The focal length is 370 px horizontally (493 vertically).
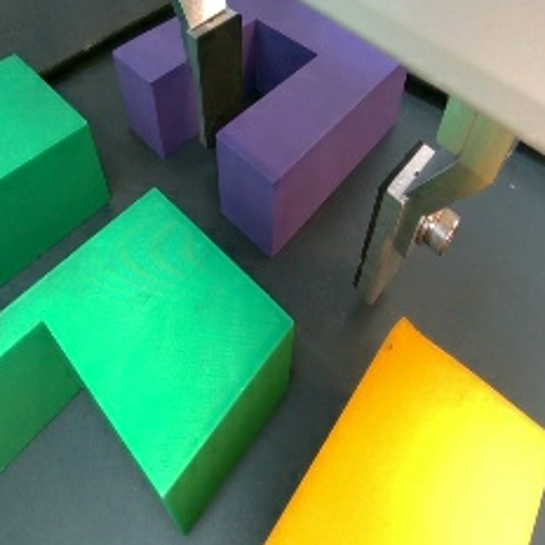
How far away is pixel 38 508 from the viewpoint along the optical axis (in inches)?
3.97

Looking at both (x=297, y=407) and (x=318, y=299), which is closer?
(x=297, y=407)

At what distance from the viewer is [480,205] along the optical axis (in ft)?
0.55

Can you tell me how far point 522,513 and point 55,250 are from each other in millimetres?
160

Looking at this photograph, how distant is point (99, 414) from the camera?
0.11 meters

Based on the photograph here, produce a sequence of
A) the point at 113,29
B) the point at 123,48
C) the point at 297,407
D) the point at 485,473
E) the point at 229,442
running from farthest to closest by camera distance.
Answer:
the point at 113,29, the point at 123,48, the point at 297,407, the point at 229,442, the point at 485,473

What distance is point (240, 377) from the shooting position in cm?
9.0

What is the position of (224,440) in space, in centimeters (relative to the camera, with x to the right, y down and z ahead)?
(-1.2, 3.1, 9.1)

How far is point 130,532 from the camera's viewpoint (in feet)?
0.33

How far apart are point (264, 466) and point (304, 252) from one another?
6.6 cm

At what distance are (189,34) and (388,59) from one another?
90 millimetres

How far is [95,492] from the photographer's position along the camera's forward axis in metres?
0.10

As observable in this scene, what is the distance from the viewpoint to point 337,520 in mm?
69

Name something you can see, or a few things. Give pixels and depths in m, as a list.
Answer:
- yellow bar (433,463): 0.074 m
- green block (149,330): 0.095 m

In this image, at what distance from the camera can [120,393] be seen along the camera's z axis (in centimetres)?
8.6

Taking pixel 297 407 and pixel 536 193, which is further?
pixel 536 193

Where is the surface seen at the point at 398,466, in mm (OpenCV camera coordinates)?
(25, 29, 74)

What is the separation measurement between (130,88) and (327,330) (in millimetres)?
121
